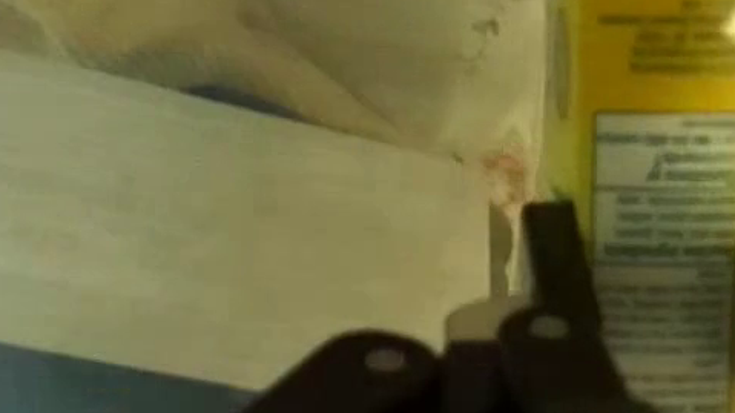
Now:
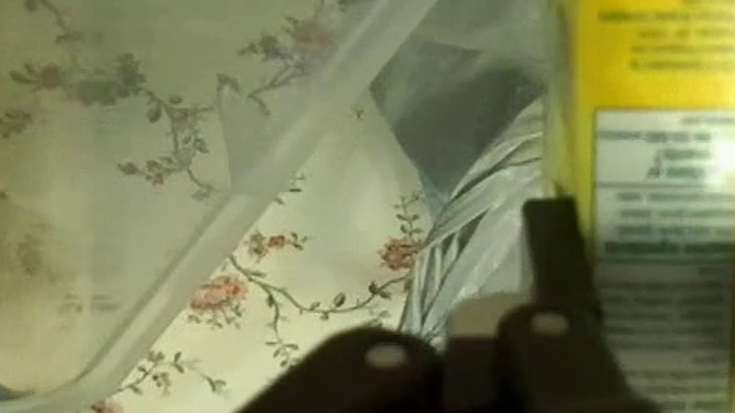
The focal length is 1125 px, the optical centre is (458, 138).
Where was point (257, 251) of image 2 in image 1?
out of view
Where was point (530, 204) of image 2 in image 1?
on the gripper
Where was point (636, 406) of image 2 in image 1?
on the gripper
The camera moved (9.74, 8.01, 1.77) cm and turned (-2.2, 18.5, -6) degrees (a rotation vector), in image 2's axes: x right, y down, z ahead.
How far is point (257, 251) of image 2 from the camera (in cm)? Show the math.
Match in image 1: out of view, so can't triangulate
Depth by eye ≈ 62.1 cm
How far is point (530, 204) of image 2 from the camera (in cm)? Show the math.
Match in image 1: it moves with the camera, so can't triangulate
Depth by eye ≈ 16.4 cm
